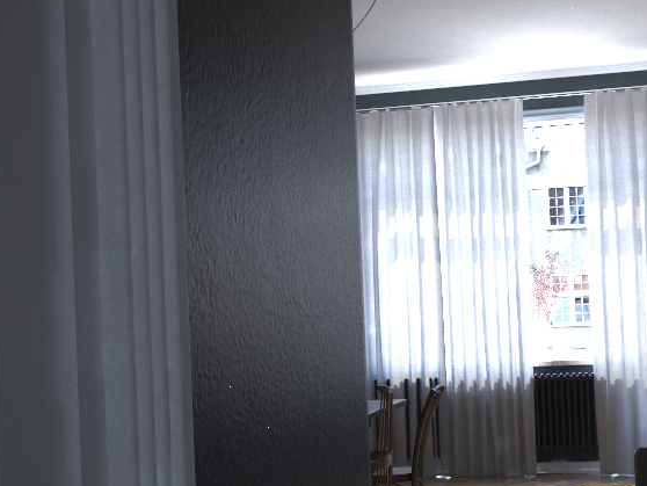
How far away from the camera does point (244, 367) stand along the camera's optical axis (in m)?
1.49

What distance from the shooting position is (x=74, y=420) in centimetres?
103

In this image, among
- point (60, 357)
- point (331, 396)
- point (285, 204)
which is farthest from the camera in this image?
point (331, 396)

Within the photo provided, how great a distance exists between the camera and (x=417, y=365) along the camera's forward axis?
7666 mm

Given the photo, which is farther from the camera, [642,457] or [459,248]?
[459,248]

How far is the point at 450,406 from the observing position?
7.53m

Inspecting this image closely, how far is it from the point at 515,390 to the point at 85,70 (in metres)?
6.59

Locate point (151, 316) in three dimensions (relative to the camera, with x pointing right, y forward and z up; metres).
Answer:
(-0.18, 1.11, -0.08)

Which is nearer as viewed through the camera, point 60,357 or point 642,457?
point 60,357

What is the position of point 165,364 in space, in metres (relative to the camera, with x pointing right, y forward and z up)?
(-0.17, 1.11, -0.13)

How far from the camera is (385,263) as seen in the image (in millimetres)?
7781

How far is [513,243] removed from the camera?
7.52 metres

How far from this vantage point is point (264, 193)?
1.64 metres

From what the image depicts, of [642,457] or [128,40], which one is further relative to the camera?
[642,457]

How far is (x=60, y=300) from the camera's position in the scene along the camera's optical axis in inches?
41.3

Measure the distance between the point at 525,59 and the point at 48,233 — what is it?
669cm

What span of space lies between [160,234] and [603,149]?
6.64m

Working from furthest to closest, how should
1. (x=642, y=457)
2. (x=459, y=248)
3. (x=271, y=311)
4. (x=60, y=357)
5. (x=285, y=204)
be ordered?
1. (x=459, y=248)
2. (x=642, y=457)
3. (x=285, y=204)
4. (x=271, y=311)
5. (x=60, y=357)

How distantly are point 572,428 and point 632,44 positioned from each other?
2770 millimetres

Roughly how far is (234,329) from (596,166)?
6327 mm

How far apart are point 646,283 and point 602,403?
0.92m

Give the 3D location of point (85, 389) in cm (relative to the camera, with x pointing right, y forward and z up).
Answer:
(-24, 105, -15)

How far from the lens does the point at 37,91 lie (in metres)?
1.04
